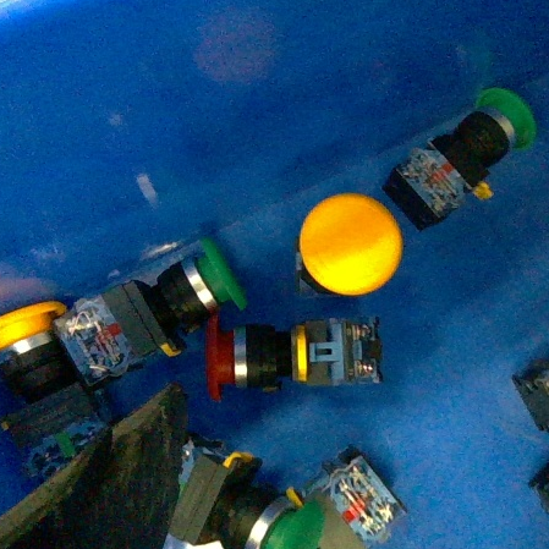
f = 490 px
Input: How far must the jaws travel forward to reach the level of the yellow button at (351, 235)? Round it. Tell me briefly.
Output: I'd say 4 inches.
